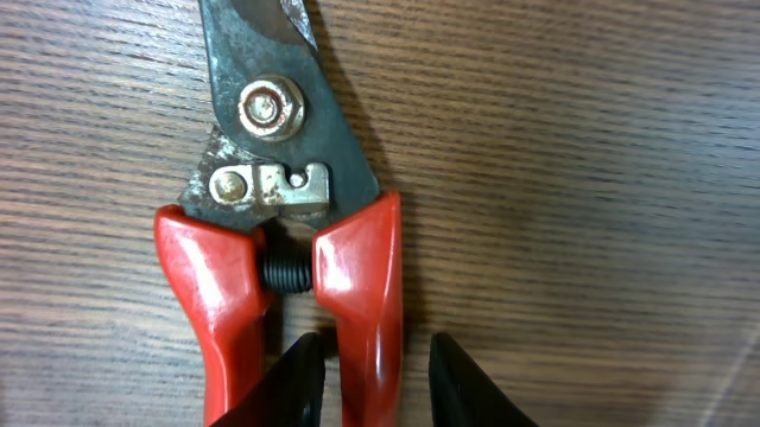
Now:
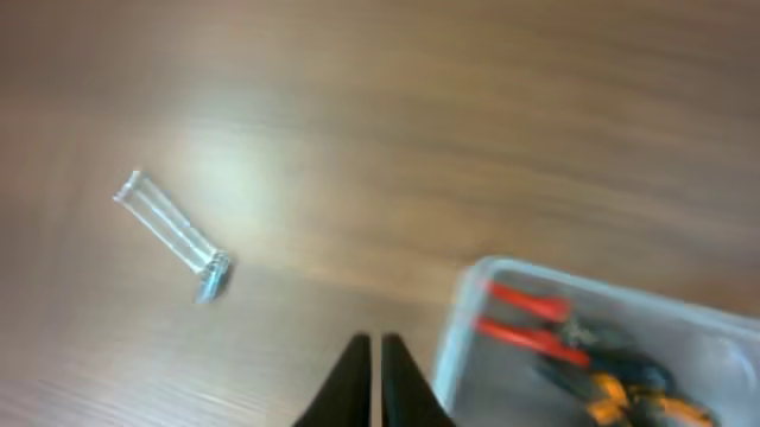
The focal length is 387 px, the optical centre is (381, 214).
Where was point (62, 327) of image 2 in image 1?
out of view
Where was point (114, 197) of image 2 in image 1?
out of view
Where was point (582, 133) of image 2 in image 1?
out of view
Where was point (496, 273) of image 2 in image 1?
out of view
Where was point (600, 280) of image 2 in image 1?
out of view
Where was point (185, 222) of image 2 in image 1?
out of view
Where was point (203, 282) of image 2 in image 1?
out of view
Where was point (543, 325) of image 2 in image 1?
out of view
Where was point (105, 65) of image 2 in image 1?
out of view
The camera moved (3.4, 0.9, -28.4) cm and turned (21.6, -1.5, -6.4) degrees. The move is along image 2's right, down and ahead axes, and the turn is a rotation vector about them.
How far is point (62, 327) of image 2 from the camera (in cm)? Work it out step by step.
In image 1: out of view, so can't triangulate
Depth by eye ≈ 36.5 cm
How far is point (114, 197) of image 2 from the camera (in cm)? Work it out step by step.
In image 1: out of view, so can't triangulate
Depth by eye ≈ 37.7 cm
